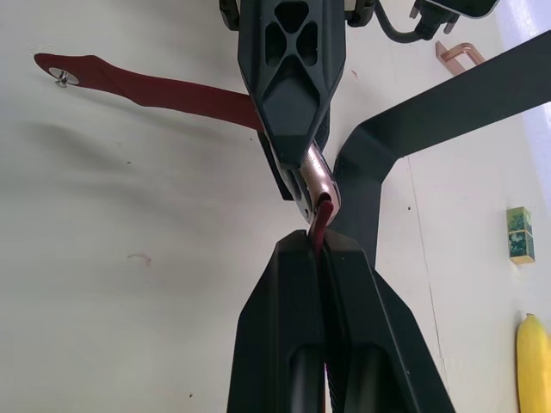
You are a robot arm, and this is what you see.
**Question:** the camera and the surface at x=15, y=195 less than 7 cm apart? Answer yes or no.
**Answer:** No

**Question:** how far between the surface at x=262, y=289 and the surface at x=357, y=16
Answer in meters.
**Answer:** 0.118 m

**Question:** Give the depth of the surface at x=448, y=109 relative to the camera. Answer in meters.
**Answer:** 0.214 m

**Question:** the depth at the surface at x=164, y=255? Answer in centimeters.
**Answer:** 15.7 cm

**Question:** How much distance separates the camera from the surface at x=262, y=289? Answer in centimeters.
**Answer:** 7.1 cm

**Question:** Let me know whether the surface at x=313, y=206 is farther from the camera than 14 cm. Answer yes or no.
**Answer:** No

